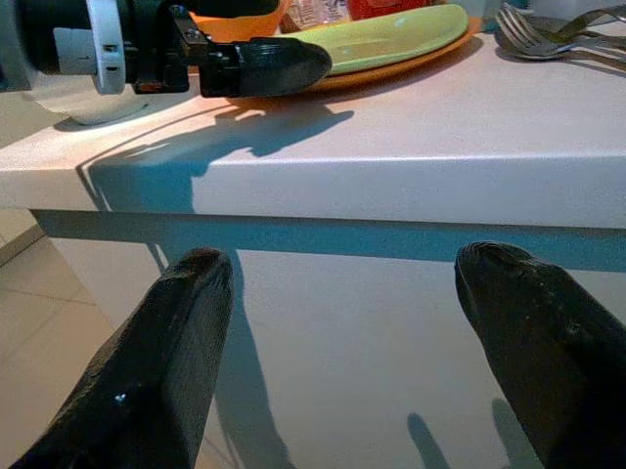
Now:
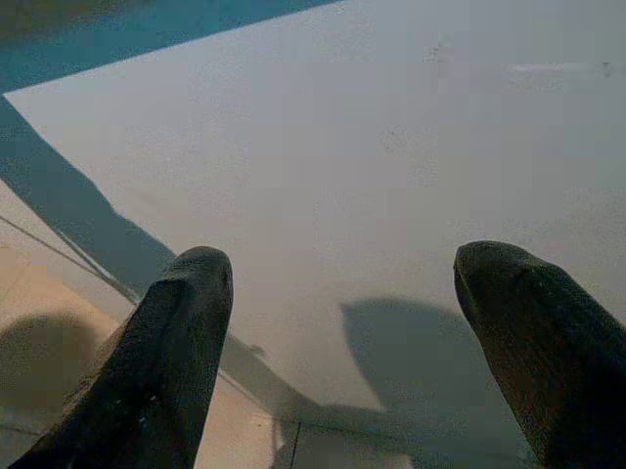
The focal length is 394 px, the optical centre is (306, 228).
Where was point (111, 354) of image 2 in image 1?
on the gripper
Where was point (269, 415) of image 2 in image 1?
out of view
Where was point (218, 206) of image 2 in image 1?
[315, 352]
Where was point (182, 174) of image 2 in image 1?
[298, 327]
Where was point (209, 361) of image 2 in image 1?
on the gripper
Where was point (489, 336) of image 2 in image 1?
on the gripper
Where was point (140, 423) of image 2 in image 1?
on the gripper
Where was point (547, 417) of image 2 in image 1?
on the gripper
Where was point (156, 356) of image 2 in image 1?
on the gripper
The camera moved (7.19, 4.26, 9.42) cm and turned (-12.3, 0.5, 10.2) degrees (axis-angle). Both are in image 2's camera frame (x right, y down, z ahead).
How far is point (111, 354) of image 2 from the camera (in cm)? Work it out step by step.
In image 1: it moves with the camera, so can't triangulate
Depth ≈ 6.2 cm
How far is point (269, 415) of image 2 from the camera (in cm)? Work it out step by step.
In image 1: out of view, so can't triangulate
Depth ≈ 75.9 cm
